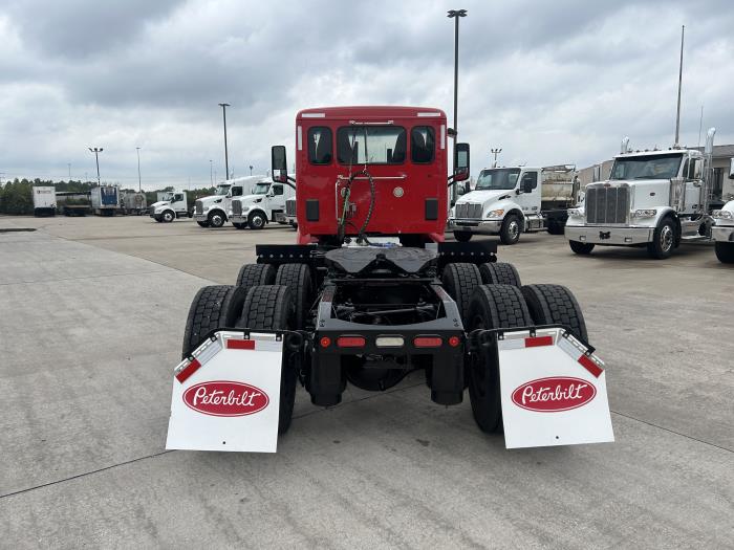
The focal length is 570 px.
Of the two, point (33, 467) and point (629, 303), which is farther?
point (629, 303)

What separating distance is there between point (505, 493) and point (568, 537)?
0.43 meters

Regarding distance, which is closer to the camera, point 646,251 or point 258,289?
point 258,289

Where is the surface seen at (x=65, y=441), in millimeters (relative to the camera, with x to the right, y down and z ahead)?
(-1924, 1064, 3662)

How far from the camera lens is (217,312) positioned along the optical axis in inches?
146

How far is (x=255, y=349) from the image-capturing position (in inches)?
128

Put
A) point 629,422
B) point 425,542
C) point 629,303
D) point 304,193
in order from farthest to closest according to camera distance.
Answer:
1. point 629,303
2. point 304,193
3. point 629,422
4. point 425,542

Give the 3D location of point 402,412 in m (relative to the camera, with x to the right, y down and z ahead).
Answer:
(0.25, 0.98, 4.10)

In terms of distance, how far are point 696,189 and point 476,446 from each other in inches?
514

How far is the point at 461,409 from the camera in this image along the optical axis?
13.5ft

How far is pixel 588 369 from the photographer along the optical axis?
3.23 meters

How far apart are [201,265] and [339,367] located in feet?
33.1

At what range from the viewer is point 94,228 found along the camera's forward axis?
30281 mm

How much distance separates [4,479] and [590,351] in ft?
10.9

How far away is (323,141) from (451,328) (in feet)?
12.6

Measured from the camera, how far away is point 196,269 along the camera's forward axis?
12016mm

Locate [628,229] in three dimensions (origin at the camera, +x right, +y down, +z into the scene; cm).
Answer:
(602, -104, 1320)

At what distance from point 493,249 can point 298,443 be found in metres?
3.25

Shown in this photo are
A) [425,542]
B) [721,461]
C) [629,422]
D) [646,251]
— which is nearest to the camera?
[425,542]

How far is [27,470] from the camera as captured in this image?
3.26 metres

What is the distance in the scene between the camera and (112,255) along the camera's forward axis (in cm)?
1545

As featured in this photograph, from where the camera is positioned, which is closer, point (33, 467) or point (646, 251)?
point (33, 467)

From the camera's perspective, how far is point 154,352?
5.75 meters
